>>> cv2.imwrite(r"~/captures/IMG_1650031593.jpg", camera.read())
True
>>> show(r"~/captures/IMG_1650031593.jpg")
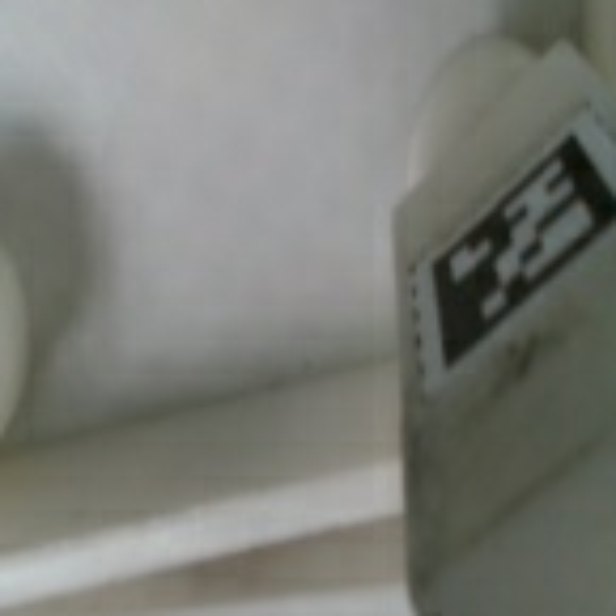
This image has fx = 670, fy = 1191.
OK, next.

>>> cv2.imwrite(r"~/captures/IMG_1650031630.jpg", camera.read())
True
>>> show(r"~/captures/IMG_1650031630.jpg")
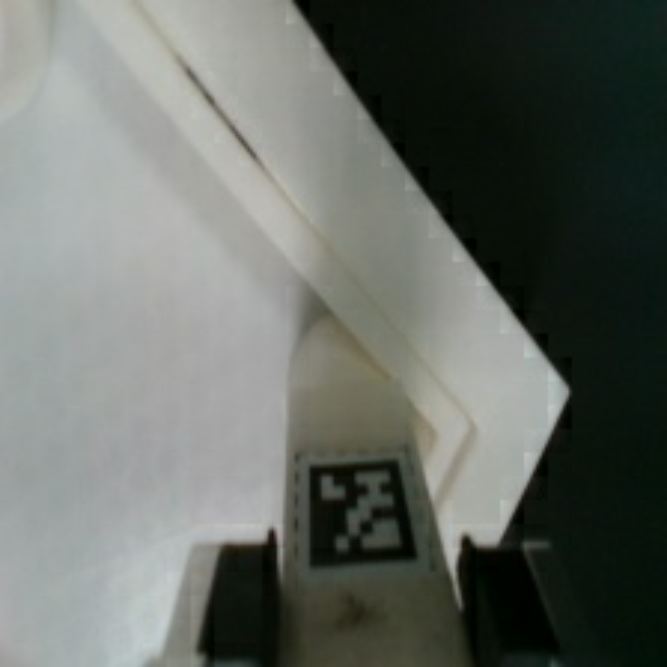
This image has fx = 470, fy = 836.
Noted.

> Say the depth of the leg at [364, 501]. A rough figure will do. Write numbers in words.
Nine centimetres.
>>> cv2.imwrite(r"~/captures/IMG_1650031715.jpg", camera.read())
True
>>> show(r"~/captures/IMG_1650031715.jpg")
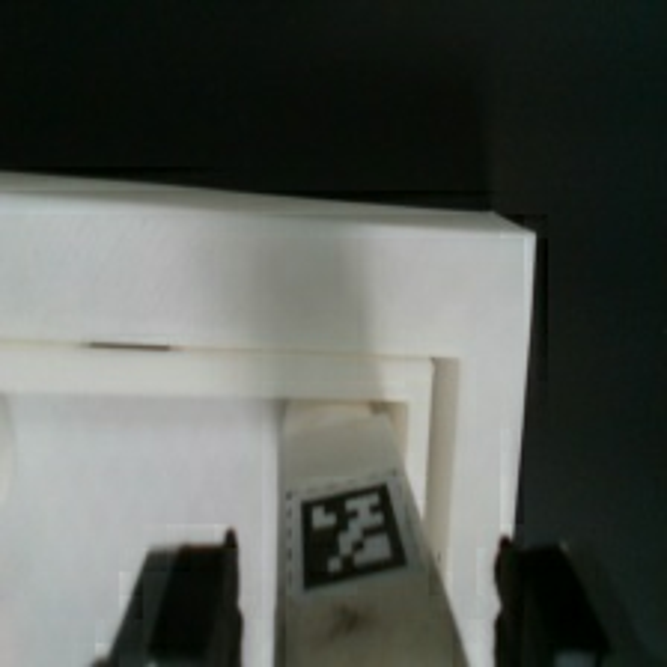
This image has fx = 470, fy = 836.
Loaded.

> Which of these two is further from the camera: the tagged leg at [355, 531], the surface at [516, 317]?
The surface at [516, 317].
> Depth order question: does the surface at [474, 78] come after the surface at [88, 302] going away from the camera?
Yes.
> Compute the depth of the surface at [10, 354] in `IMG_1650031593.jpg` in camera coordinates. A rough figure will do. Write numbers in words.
Fourteen centimetres.
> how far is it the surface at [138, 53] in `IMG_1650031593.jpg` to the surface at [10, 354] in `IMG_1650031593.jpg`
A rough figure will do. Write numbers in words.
Four centimetres.
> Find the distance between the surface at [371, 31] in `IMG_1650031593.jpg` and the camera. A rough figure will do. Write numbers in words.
Thirteen centimetres.
